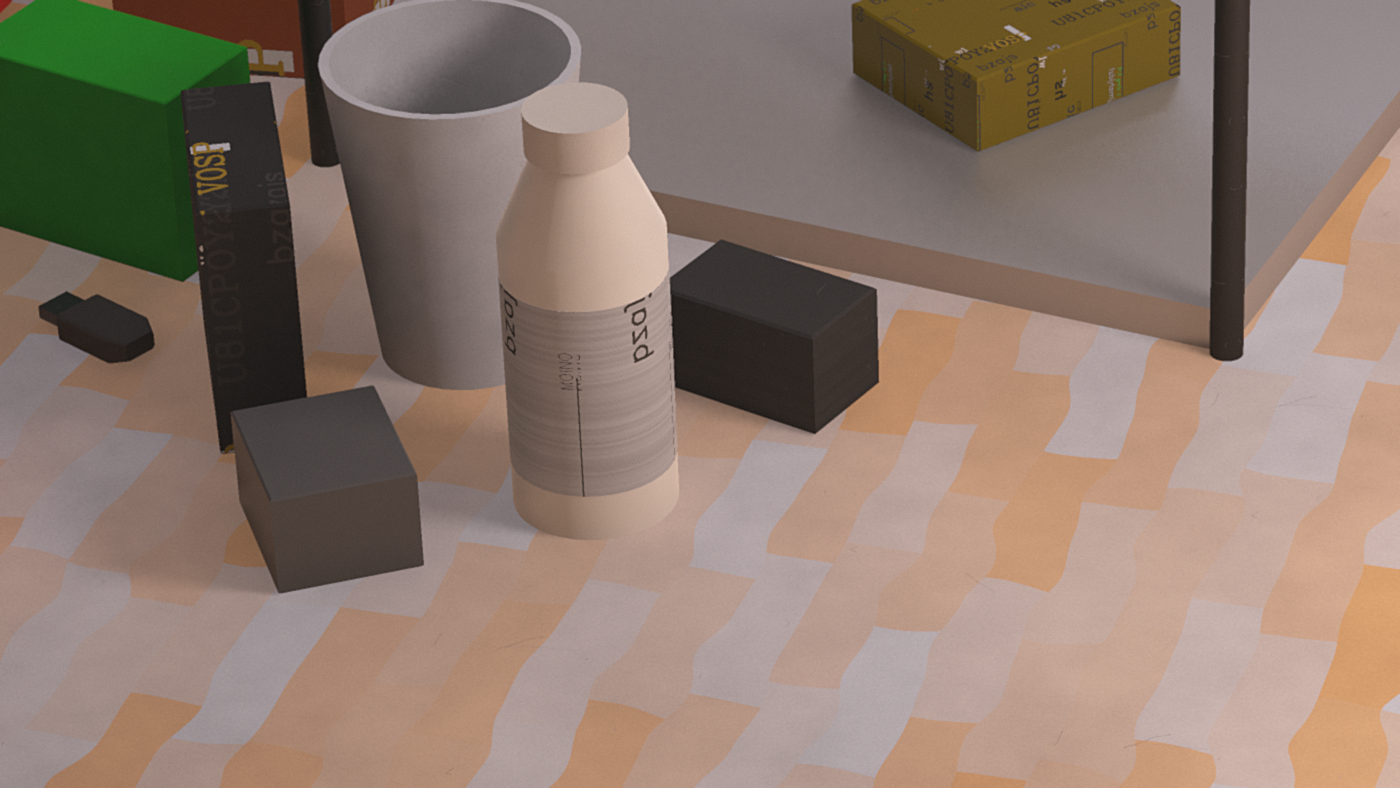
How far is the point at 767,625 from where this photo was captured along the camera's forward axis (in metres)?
1.497

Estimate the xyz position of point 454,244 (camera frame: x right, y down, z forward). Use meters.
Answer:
(-0.073, -0.044, 1.578)

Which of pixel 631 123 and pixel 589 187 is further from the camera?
pixel 631 123

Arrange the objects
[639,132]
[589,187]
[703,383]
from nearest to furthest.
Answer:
[589,187] < [703,383] < [639,132]

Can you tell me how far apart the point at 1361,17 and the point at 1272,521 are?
0.945 ft

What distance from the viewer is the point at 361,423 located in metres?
1.536

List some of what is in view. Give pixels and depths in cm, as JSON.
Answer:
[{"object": "block", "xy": [773, 336], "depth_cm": 157.3}, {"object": "bottle", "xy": [586, 324], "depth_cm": 150.0}]

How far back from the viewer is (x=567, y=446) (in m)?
1.522

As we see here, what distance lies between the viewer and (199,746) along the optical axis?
145.7cm

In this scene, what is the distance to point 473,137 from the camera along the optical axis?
155.4 cm

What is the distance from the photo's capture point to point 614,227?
4.895 ft

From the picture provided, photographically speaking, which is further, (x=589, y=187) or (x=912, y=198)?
(x=912, y=198)

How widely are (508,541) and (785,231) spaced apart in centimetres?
17.9

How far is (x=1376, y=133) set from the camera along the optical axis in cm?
170.8

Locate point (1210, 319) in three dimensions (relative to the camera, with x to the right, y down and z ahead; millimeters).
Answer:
(154, -23, 1606)

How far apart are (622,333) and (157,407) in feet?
0.585

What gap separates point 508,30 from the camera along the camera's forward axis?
1613mm

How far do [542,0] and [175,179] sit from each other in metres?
0.192
